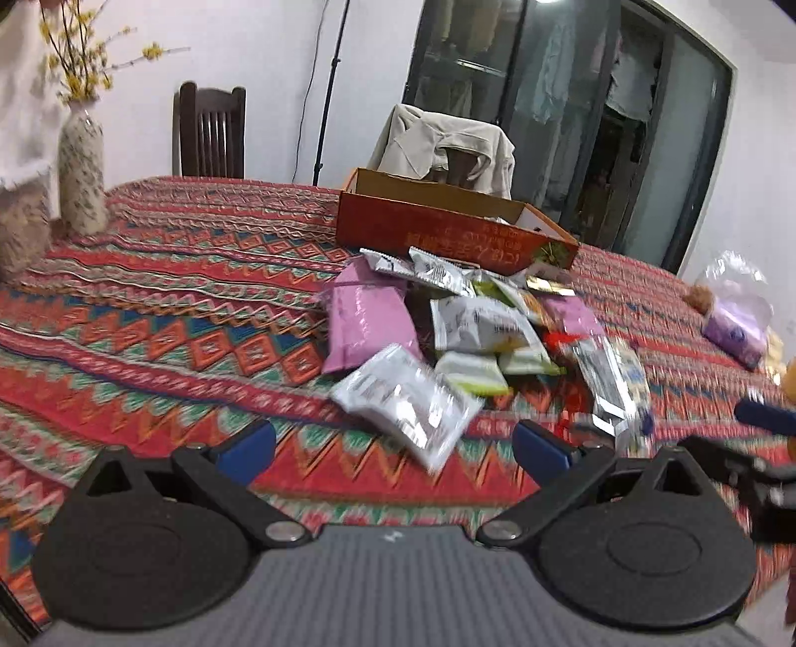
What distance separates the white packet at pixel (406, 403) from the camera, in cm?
approximately 20.8 cm
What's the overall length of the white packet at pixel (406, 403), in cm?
approximately 7.6 cm
